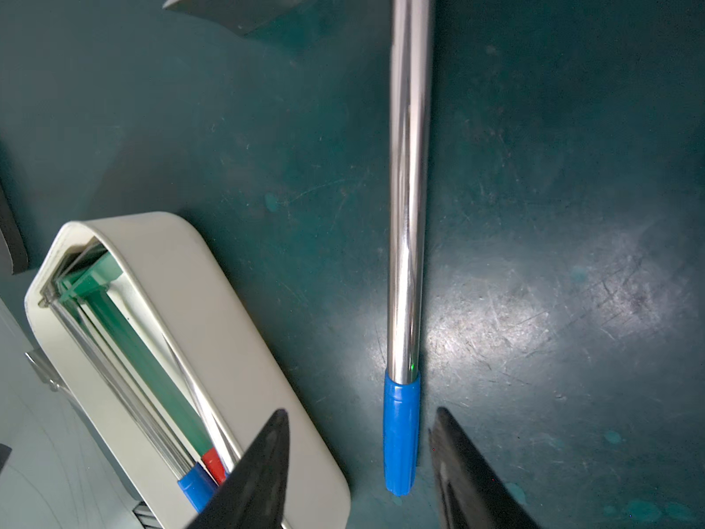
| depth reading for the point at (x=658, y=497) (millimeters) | 184 |
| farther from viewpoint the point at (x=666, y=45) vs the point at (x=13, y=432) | point at (x=13, y=432) |
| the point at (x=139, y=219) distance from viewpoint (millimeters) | 246 |
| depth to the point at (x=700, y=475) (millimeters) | 170 |
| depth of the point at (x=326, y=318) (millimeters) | 251 |
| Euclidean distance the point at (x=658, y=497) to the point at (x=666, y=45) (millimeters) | 234 |
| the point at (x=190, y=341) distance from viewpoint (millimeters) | 231 |
